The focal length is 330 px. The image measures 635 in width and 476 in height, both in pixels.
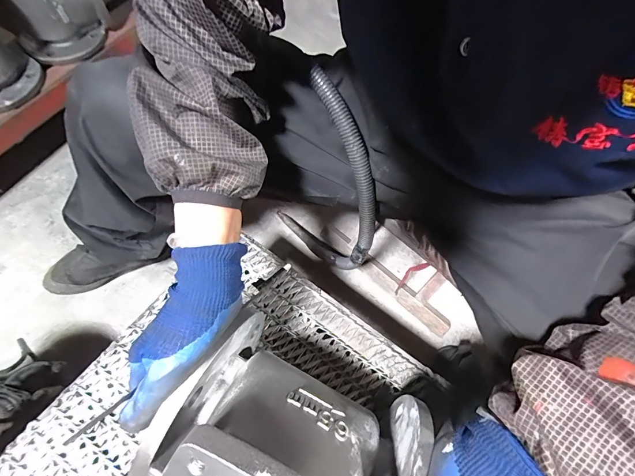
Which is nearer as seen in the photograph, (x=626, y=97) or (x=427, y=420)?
(x=626, y=97)

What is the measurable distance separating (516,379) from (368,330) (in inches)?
9.53

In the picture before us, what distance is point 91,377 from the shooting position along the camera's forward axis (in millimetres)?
404

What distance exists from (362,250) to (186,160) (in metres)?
0.294

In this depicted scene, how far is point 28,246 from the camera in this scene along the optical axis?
2.234 ft

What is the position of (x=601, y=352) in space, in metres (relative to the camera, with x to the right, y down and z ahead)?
(0.186, 0.075, 0.213)

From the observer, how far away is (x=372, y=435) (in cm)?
27.7

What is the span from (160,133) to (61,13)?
71.1 cm

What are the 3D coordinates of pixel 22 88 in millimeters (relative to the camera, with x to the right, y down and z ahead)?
(-600, -304, 664)

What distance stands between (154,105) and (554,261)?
1.201ft

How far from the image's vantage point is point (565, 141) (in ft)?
0.571

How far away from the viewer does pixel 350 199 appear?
0.416m

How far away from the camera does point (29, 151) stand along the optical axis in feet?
2.314

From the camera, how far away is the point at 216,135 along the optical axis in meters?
0.259

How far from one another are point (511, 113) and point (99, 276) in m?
0.702

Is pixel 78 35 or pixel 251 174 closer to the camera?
pixel 251 174

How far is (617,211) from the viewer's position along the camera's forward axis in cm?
31.0

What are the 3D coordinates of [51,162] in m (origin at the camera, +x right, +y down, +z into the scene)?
(-0.622, -0.176, 0.762)

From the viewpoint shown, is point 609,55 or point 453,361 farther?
point 453,361

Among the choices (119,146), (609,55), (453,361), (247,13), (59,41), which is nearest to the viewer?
(609,55)

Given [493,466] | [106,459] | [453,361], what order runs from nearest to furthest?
[493,466] < [106,459] < [453,361]

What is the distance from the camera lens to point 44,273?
2.131 ft

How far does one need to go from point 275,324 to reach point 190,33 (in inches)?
13.37
